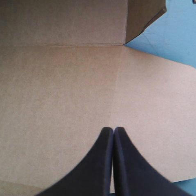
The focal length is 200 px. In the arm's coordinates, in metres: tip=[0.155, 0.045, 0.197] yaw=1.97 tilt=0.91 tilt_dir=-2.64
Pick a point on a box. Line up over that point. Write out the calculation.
Box: pixel (63, 90)
Spot straight below the gripper: (124, 171)
Gap right in the image: about -0.079 m
Gap up in the image: about 0.100 m
Image right, in the arm's axes = (cos(yaw), sin(yaw)) = (cos(1.97), sin(1.97)) = (-0.389, 0.921)
Image up, in the arm's axes = (-sin(yaw), cos(yaw)) = (-0.921, -0.389)
Move = gap right * image right + gap up * image up = -0.079 * (-0.389, 0.921) + 0.100 * (-0.921, -0.389) = (-0.061, -0.112) m
New position = tip + move = (0.155, 0.045) + (-0.061, -0.112) = (0.094, -0.067) m
Length of the move = sqrt((-0.061)^2 + (-0.112)^2) = 0.128 m
Already lined up (within 0.02 m)? 0.128 >= 0.02, so no
